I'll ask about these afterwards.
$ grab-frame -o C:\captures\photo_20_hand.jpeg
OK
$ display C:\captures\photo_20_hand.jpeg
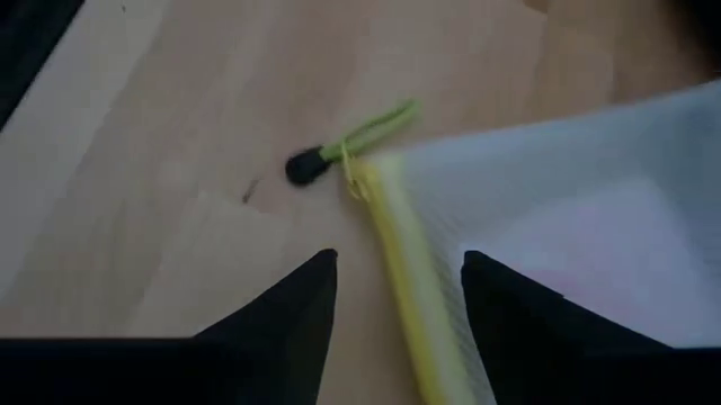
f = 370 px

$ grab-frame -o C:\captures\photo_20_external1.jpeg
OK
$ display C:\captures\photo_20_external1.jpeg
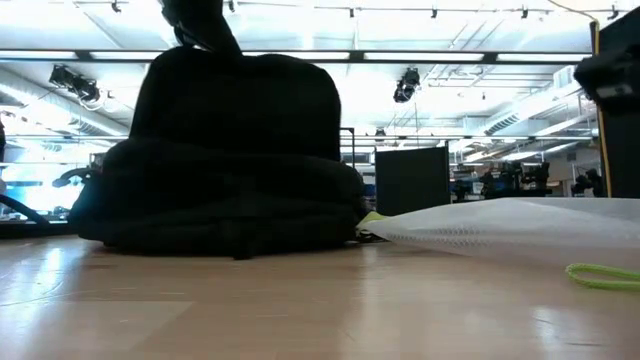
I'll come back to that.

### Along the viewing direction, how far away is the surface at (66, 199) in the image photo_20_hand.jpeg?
about 12.3 centimeters

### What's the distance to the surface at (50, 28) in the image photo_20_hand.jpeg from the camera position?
about 13.6 centimeters

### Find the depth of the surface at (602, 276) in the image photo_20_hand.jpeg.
about 15.1 centimeters

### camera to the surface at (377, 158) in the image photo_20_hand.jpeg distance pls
about 14.6 centimeters

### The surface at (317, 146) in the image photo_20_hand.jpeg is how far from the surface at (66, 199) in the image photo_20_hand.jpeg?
about 8.8 centimeters

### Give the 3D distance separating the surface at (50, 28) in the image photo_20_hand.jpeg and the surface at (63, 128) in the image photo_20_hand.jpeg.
about 4.2 centimeters

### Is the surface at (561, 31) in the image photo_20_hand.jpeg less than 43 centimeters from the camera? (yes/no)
yes

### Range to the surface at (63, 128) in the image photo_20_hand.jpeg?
about 12.8 centimeters

